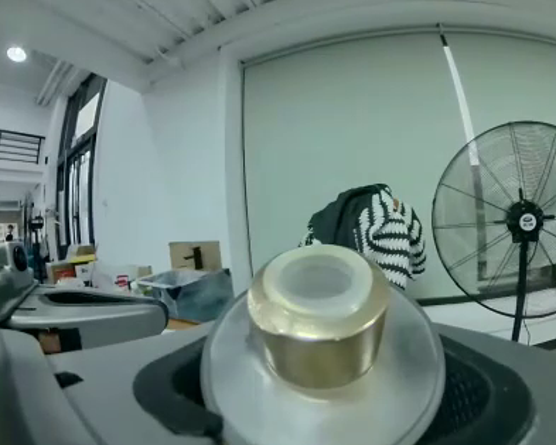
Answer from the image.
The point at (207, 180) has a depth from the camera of 1.67 m.
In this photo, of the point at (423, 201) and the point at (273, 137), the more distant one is the point at (273, 137).
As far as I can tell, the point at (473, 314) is 0.99 m from the camera.
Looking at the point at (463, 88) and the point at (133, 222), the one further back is the point at (133, 222).
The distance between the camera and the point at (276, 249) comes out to 1.66 m.
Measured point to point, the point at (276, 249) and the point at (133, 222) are 1.57 m apart.
